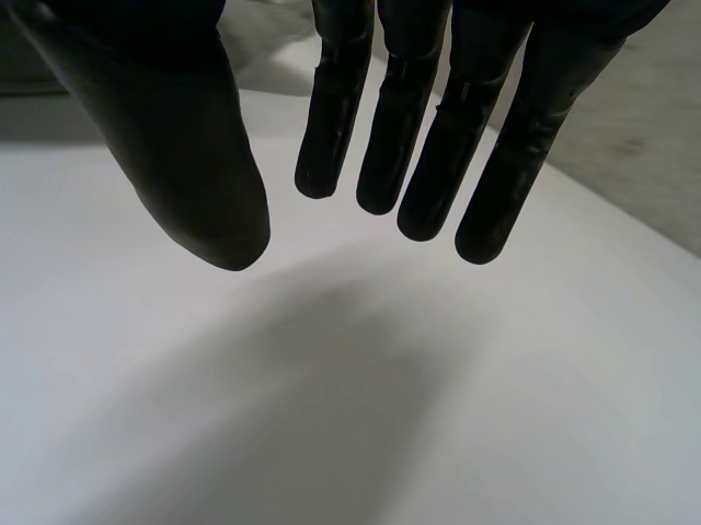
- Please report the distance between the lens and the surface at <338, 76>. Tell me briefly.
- In this image, the depth of the surface at <338, 76> is roughly 0.147 m.
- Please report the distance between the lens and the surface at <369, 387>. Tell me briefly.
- In this image, the depth of the surface at <369, 387> is roughly 0.250 m.
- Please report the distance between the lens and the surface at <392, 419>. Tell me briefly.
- In this image, the depth of the surface at <392, 419> is roughly 0.239 m.
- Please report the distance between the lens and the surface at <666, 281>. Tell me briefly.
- In this image, the depth of the surface at <666, 281> is roughly 0.451 m.
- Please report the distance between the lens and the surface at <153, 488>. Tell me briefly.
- In this image, the depth of the surface at <153, 488> is roughly 0.182 m.
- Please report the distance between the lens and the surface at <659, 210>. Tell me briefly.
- In this image, the depth of the surface at <659, 210> is roughly 0.556 m.
